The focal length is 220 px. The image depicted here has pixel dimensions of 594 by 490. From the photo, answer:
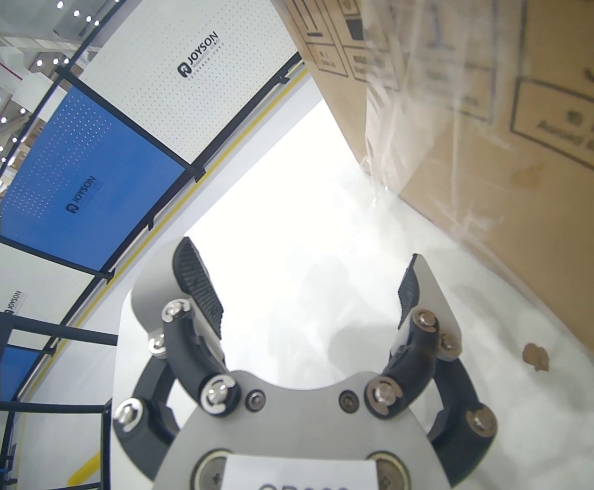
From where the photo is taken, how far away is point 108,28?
131.1 cm

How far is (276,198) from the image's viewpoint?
276 millimetres

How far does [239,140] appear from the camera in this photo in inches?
77.98

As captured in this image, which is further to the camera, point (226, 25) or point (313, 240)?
point (226, 25)

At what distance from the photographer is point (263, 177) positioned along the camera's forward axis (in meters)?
0.314

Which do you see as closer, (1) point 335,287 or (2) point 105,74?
(1) point 335,287

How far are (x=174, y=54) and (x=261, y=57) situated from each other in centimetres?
68.7

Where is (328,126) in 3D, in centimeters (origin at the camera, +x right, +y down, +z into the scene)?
(3.4, -15.1, 28.0)

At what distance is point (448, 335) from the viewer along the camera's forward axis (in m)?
0.077

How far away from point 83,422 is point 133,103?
2376 millimetres

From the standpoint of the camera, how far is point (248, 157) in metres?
1.746

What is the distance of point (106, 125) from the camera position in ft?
5.236

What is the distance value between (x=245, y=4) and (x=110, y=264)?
266.7 centimetres

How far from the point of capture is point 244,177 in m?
0.345

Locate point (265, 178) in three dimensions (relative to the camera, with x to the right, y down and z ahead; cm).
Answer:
(-5.1, -9.3, 30.9)

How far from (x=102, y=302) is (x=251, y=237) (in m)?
2.721

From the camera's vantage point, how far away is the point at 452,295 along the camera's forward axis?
13.6 centimetres

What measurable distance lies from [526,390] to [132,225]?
107.26 inches

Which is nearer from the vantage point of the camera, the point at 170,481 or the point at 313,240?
the point at 170,481

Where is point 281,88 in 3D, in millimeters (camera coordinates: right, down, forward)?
(-196, -1444, 2004)

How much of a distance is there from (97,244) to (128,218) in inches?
15.90

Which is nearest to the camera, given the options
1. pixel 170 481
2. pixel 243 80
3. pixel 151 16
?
pixel 170 481

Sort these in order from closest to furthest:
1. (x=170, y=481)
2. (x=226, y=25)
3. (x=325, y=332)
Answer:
(x=170, y=481)
(x=325, y=332)
(x=226, y=25)
